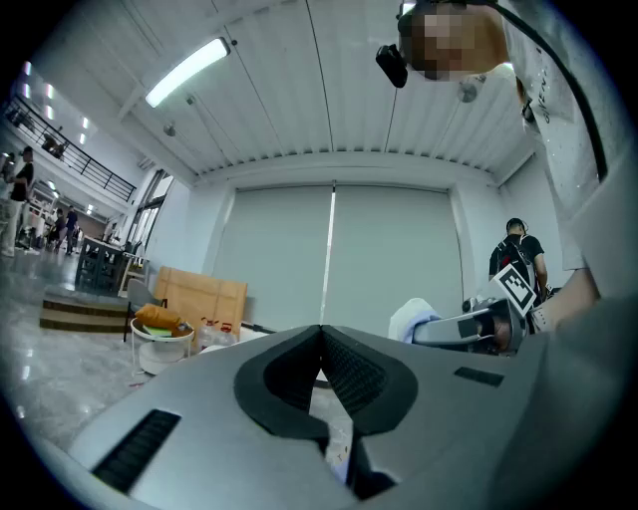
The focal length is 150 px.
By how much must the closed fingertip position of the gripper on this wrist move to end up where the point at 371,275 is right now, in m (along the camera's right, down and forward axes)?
(0.676, 0.229, 1.764)

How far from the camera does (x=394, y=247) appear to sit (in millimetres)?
1921

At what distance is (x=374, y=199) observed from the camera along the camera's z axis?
7.086ft

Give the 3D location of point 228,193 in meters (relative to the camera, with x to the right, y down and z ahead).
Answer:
(-1.705, -1.144, 2.513)

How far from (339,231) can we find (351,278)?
67.7cm

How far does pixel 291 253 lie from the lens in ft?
6.976

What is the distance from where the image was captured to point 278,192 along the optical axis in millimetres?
2477

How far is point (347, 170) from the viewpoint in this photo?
7.026 feet

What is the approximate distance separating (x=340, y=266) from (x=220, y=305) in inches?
67.14

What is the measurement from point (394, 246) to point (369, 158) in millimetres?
1378

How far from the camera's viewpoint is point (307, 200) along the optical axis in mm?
2330

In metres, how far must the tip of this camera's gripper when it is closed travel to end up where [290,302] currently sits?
1.960

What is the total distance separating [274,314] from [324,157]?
244.3cm

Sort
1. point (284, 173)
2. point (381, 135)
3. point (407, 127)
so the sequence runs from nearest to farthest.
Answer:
point (407, 127) → point (381, 135) → point (284, 173)

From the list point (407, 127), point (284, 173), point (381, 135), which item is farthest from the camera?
point (284, 173)

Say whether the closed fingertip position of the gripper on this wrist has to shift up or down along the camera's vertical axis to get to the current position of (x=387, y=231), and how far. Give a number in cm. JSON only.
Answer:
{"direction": "up", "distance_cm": 36.4}

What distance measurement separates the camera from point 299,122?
164.1 cm

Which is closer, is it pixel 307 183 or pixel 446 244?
pixel 446 244

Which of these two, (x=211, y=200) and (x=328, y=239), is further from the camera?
(x=211, y=200)

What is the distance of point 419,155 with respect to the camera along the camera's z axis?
6.115 ft

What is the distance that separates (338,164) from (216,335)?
109.51 inches

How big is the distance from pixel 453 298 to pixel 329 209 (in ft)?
7.166

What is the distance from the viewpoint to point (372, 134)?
1.712m

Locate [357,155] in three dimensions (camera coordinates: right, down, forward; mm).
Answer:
(601, -1513, 2048)

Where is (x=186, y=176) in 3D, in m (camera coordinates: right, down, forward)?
(-2.854, -1.674, 2.440)

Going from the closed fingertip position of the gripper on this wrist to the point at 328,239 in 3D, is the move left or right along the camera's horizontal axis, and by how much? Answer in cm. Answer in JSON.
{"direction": "right", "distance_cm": 13.4}

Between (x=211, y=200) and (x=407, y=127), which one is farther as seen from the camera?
(x=211, y=200)
